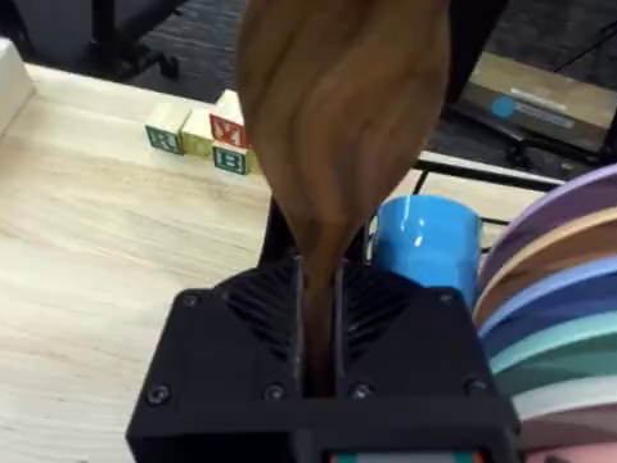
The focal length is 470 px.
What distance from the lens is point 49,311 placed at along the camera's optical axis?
338 millimetres

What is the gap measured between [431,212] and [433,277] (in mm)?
44

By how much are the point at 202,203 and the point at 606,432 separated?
1.028 feet

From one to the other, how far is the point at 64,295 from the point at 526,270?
0.311 metres

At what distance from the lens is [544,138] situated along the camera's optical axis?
5.394ft

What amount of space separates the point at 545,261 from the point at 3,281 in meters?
0.364

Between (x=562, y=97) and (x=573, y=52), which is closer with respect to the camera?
(x=562, y=97)

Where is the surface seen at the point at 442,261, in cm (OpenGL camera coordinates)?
(8.3, -1.9, -29.0)

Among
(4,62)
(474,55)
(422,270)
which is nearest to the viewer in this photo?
(422,270)

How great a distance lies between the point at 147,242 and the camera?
374mm

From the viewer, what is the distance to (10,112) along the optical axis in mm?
414

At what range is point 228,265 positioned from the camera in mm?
371

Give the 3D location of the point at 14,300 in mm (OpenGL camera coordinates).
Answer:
(-211, -49, -340)

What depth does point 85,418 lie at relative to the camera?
307mm

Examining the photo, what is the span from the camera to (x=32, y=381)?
314mm

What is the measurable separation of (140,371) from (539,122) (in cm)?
168.7

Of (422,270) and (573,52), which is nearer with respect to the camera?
(422,270)

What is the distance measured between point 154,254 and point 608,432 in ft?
1.010

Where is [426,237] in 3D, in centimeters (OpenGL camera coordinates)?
(7.4, -0.4, -29.7)

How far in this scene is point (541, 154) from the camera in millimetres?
1641

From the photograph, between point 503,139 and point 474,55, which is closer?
point 474,55

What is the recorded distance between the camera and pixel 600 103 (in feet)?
5.403

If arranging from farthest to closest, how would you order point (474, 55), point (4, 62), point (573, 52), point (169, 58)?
point (573, 52)
point (169, 58)
point (474, 55)
point (4, 62)
